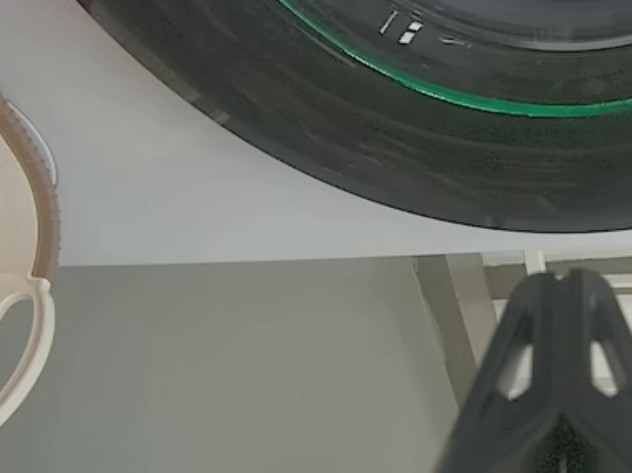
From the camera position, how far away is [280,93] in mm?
432

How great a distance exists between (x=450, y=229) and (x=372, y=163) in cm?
10.8

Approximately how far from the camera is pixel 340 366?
4.515ft

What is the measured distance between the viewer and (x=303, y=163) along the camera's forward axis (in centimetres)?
45.4

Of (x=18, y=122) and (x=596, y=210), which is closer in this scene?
(x=596, y=210)

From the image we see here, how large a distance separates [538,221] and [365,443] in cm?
110.3

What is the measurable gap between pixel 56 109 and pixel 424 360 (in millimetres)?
1394

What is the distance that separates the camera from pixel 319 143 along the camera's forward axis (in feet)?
1.452

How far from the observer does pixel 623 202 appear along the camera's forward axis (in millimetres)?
406

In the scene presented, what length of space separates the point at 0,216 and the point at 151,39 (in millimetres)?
193

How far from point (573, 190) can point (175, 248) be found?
1.014 feet

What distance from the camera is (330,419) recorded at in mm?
1325

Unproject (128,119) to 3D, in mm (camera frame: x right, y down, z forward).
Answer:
(-110, -73, 539)

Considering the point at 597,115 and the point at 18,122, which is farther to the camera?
the point at 18,122

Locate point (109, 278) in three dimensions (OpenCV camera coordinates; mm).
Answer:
(-192, 43, 865)

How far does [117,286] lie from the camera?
0.878 meters

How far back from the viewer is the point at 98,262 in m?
0.646

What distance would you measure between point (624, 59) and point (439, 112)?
104 millimetres

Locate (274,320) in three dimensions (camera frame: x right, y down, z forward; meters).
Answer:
(-0.050, 0.122, 1.177)

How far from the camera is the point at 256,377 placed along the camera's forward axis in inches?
43.93
